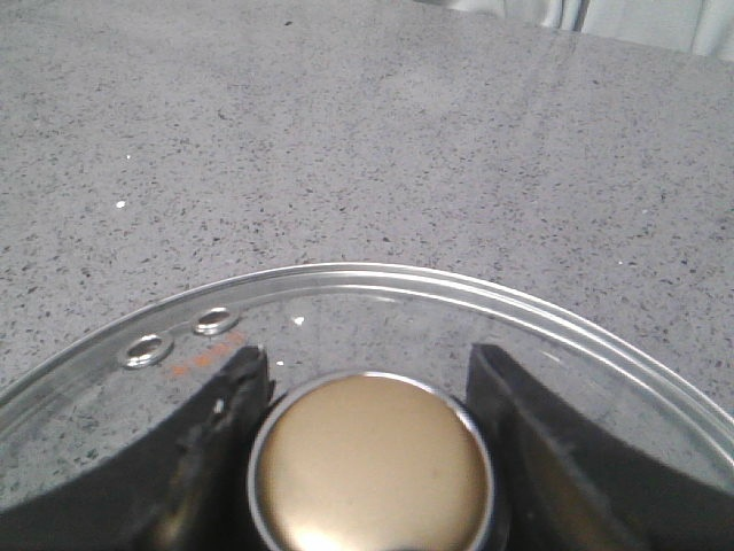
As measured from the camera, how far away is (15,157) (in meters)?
0.31

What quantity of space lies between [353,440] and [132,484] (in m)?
0.03

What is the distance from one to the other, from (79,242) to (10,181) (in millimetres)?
70

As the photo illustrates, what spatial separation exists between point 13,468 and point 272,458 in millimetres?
131

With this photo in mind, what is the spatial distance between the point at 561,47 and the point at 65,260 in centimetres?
37.6

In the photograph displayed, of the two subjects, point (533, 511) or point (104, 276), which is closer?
point (533, 511)

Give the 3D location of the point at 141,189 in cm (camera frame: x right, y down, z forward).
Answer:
(-11.4, -3.2, 28.8)

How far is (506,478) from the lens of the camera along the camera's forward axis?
9.3 centimetres

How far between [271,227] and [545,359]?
5.34 inches

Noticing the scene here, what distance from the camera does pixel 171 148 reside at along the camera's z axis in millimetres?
318

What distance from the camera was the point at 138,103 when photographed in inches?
14.02

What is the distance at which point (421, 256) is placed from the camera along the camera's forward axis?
0.26 meters

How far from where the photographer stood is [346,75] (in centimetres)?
39.3

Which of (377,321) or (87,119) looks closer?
(377,321)

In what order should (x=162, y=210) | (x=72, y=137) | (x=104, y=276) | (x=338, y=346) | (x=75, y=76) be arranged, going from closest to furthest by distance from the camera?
(x=338, y=346), (x=104, y=276), (x=162, y=210), (x=72, y=137), (x=75, y=76)

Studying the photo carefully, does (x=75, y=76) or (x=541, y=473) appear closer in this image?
(x=541, y=473)

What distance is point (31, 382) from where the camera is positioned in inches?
7.86

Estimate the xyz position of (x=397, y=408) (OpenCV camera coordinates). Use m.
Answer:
(0.005, 0.026, 0.094)

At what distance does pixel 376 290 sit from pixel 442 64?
234mm

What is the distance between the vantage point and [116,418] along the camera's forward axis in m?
0.19

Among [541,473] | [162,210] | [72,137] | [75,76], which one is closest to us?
[541,473]

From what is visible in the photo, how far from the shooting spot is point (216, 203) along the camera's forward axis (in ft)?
0.92

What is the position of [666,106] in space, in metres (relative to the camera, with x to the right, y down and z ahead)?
(0.196, -0.096, 0.374)
